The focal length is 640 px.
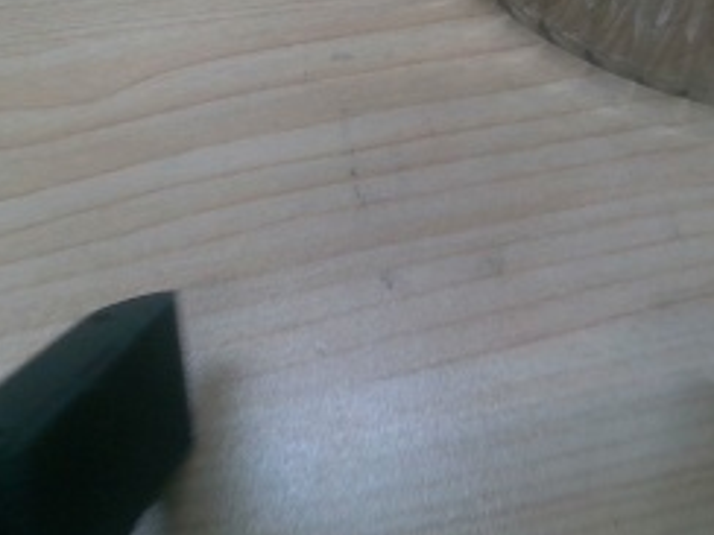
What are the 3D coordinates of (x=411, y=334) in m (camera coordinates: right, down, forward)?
(0.010, 0.012, 0.109)

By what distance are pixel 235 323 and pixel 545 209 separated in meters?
0.061

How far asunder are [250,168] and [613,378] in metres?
0.078

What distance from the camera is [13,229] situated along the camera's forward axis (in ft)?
0.408

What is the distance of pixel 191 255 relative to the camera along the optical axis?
0.119 m

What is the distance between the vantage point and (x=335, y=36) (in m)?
0.140

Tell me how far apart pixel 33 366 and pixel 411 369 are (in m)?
0.057

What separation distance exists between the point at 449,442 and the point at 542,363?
2.1 cm

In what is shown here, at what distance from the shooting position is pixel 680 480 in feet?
0.310

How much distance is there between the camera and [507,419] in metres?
0.101

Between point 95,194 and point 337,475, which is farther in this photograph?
point 95,194

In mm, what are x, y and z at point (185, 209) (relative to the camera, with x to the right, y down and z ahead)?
(-32, -11, 124)

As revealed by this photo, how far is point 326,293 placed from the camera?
0.371 ft

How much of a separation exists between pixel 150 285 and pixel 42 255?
0.022 m

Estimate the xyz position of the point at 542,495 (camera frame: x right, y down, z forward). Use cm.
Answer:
(2.9, 3.5, 9.6)

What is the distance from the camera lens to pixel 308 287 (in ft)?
0.374

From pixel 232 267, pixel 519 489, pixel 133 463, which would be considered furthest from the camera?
pixel 232 267

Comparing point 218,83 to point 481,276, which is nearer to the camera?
point 481,276

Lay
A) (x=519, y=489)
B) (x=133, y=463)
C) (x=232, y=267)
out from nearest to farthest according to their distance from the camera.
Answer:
1. (x=133, y=463)
2. (x=519, y=489)
3. (x=232, y=267)

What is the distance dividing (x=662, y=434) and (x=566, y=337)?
2.2 cm

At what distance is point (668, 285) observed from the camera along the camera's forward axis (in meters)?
0.109

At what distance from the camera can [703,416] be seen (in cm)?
9.9

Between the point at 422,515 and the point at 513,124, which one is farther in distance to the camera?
the point at 513,124
